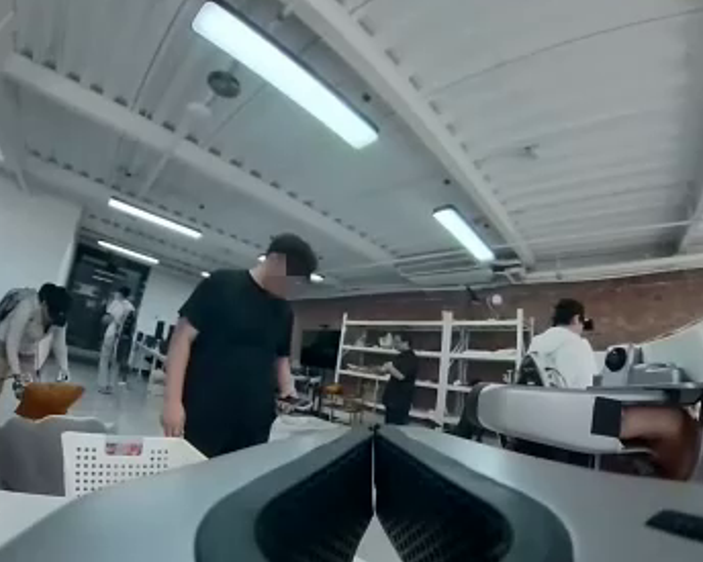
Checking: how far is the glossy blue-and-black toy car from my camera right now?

not in this picture

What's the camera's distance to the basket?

1.7 ft

